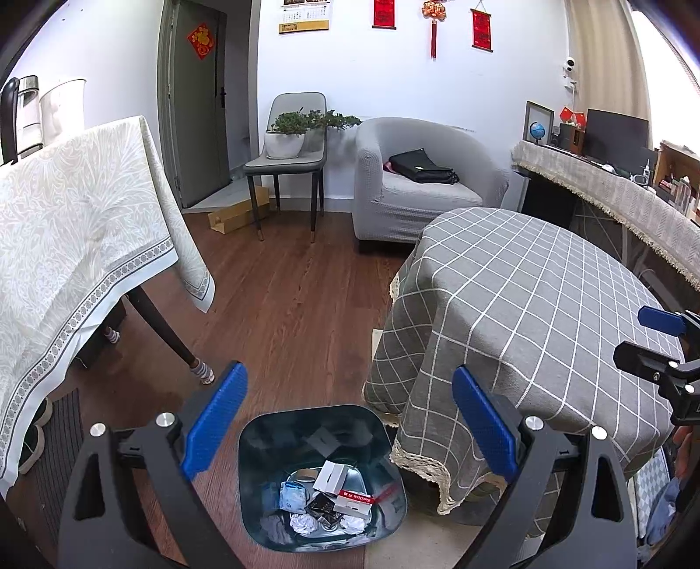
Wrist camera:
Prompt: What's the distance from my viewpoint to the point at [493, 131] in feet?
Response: 4.4 ft

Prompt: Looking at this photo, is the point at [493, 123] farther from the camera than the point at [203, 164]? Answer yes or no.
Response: no

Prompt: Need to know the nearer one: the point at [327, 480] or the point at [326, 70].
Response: the point at [327, 480]

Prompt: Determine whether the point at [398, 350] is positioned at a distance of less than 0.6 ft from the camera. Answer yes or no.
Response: no

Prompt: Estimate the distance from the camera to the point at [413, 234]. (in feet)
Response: 3.9 ft

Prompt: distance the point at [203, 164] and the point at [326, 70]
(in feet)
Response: 4.9 ft

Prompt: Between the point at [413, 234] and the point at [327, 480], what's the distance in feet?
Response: 3.4 ft

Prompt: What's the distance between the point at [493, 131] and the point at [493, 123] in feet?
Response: 0.2 ft

